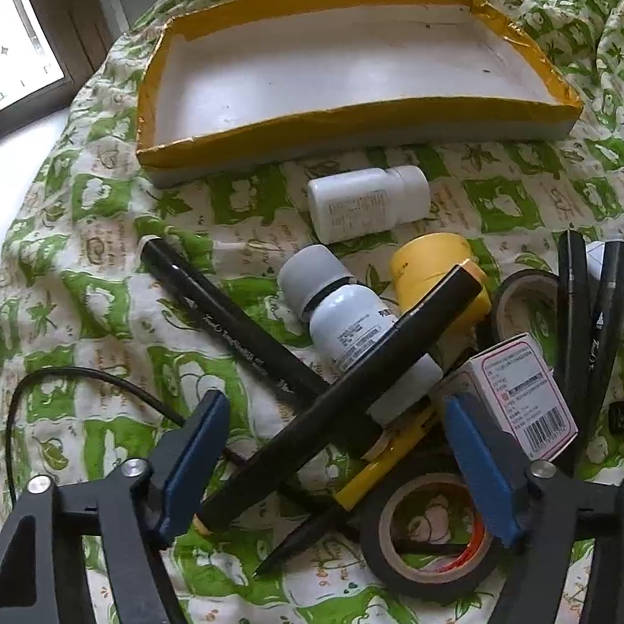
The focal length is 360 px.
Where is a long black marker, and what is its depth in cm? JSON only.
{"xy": [342, 398], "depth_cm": 11.7}
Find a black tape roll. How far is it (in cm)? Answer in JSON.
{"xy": [430, 532], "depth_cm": 12.7}
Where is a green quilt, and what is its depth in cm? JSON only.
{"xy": [603, 177], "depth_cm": 20.6}
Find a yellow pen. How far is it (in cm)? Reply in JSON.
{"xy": [383, 463], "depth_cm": 13.1}
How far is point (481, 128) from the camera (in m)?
0.190
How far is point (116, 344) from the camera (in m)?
0.140
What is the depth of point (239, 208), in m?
0.188
